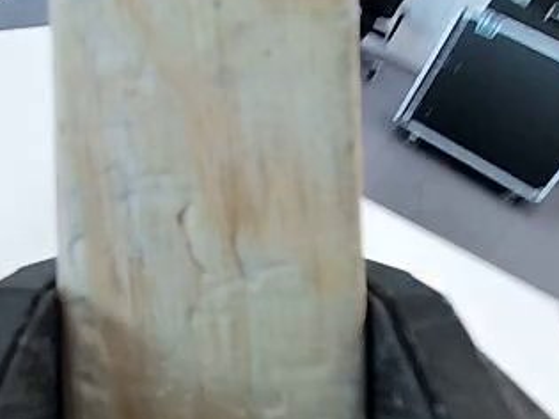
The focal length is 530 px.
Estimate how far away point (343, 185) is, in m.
0.070
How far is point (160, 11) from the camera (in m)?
0.070
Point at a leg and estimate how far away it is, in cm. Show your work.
Pixel: (212, 192)
Endpoints: (57, 178), (359, 169)
Size in the image = √((359 - 57)² + (178 - 169)²) = 302 px
Physical size ≈ 4.0 cm
Distance from the camera = focal length · physical size / size in the image = 530 · 4.0 / 302 = 7.0 cm
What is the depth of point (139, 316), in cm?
7.2
